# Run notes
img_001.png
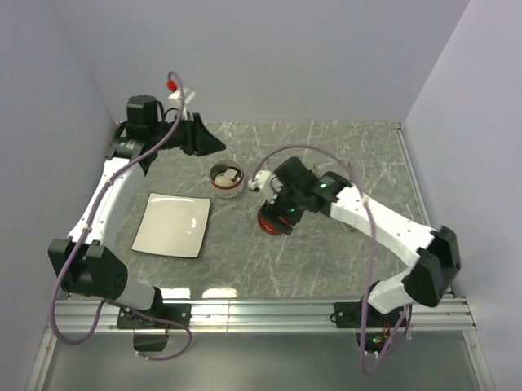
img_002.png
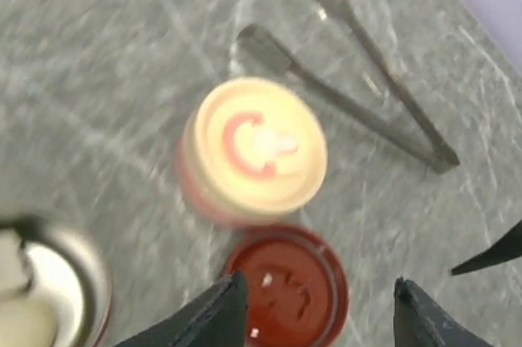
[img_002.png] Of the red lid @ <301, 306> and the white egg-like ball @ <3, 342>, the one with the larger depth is the red lid.
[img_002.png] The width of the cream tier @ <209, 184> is 0.12 m.
